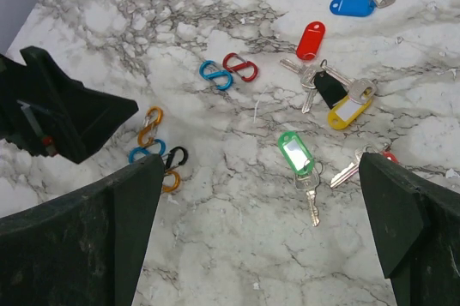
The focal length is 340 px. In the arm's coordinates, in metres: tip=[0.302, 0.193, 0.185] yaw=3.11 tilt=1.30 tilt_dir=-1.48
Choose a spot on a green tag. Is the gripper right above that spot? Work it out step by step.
Green tag: pixel (300, 159)
Where the gripper would land: (341, 207)
Error right in the picture ≈ -0.034 m
Error up in the picture ≈ 0.046 m
Picture right, in the arm's axes = (cos(yaw), sin(yaw)) = (cos(3.11), sin(3.11)) = (-1.000, 0.032)
Picture up, in the arm's axes = (-sin(yaw), cos(yaw)) = (-0.032, -1.000)
Move = error right * picture right + error up * picture up = -0.034 * (-1.000, 0.032) + 0.046 * (-0.032, -1.000) = (0.033, -0.047) m
Goal = tip + move = (0.302, 0.193) + (0.033, -0.047) = (0.335, 0.146) m
Length of the move = sqrt(0.033^2 + (-0.047)^2) = 0.057 m
Lined up (within 0.02 m)? 0.057 >= 0.02, so no
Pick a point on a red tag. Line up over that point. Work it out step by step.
Red tag: pixel (311, 39)
Where the gripper would land: (341, 207)
Error right in the picture ≈ -0.014 m
Error up in the picture ≈ 0.174 m
Picture right, in the arm's axes = (cos(yaw), sin(yaw)) = (cos(3.11), sin(3.11)) = (-1.000, 0.032)
Picture up, in the arm's axes = (-sin(yaw), cos(yaw)) = (-0.032, -1.000)
Move = error right * picture right + error up * picture up = -0.014 * (-1.000, 0.032) + 0.174 * (-0.032, -1.000) = (0.008, -0.174) m
Goal = tip + move = (0.302, 0.193) + (0.008, -0.174) = (0.310, 0.019) m
Length of the move = sqrt(0.008^2 + (-0.174)^2) = 0.174 m
Lined up already (within 0.02 m)? 0.174 >= 0.02, so no
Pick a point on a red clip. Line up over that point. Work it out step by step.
Red clip: pixel (246, 64)
Where the gripper would land: (341, 207)
Error right in the picture ≈ -0.091 m
Error up in the picture ≈ 0.161 m
Picture right, in the arm's axes = (cos(yaw), sin(yaw)) = (cos(3.11), sin(3.11)) = (-1.000, 0.032)
Picture up, in the arm's axes = (-sin(yaw), cos(yaw)) = (-0.032, -1.000)
Move = error right * picture right + error up * picture up = -0.091 * (-1.000, 0.032) + 0.161 * (-0.032, -1.000) = (0.086, -0.164) m
Goal = tip + move = (0.302, 0.193) + (0.086, -0.164) = (0.388, 0.029) m
Length of the move = sqrt(0.086^2 + (-0.164)^2) = 0.185 m
Lined up already (within 0.02 m)? 0.185 >= 0.02, so no
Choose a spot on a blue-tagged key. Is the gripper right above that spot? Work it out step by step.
Blue-tagged key: pixel (344, 5)
Where the gripper would land: (341, 207)
Error right in the picture ≈ 0.023 m
Error up in the picture ≈ 0.206 m
Picture right, in the arm's axes = (cos(yaw), sin(yaw)) = (cos(3.11), sin(3.11)) = (-1.000, 0.032)
Picture up, in the arm's axes = (-sin(yaw), cos(yaw)) = (-0.032, -1.000)
Move = error right * picture right + error up * picture up = 0.023 * (-1.000, 0.032) + 0.206 * (-0.032, -1.000) = (-0.030, -0.205) m
Goal = tip + move = (0.302, 0.193) + (-0.030, -0.205) = (0.272, -0.012) m
Length of the move = sqrt((-0.030)^2 + (-0.205)^2) = 0.207 m
Lined up (within 0.02 m)? 0.207 >= 0.02, so no
